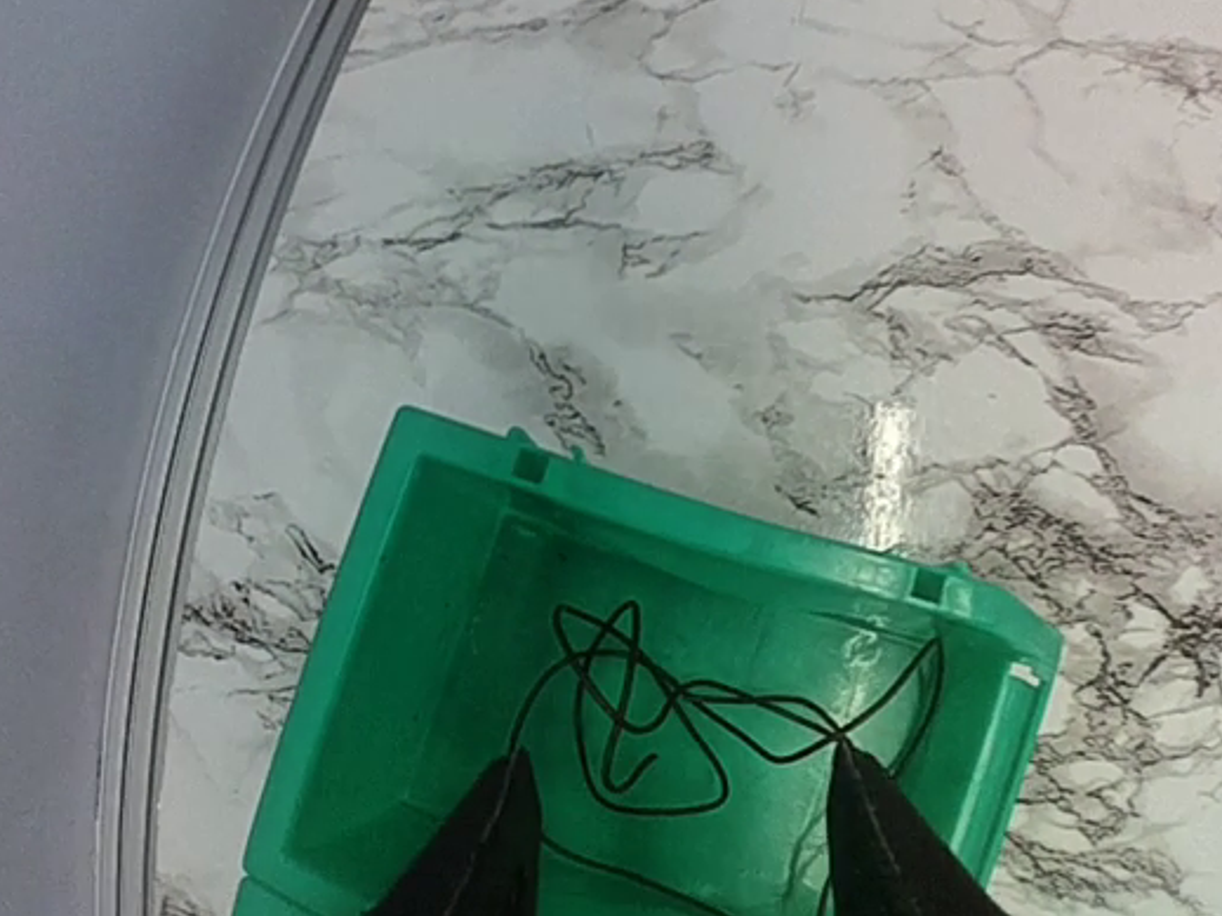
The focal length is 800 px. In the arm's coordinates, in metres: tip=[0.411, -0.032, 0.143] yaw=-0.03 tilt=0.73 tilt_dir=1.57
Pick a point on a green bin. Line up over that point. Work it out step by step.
Green bin: pixel (497, 547)
Where the gripper would land: (700, 696)
Error right in the image: about -0.061 m
Error up in the image: about 0.046 m
Image right, in the arm's axes = (cos(yaw), sin(yaw)) = (cos(-0.03), sin(-0.03)) = (1.000, -0.030)
Image up, in the arm's axes = (-sin(yaw), cos(yaw)) = (0.030, 1.000)
Move = error right * image right + error up * image up = -0.061 * (1.000, -0.030) + 0.046 * (0.030, 1.000) = (-0.060, 0.048) m
New position = tip + move = (0.411, -0.032) + (-0.060, 0.048) = (0.351, 0.016) m
Distance to move = sqrt((-0.060)^2 + 0.048^2) = 0.077 m
Lined up already (within 0.02 m)? 0.077 >= 0.02, so no
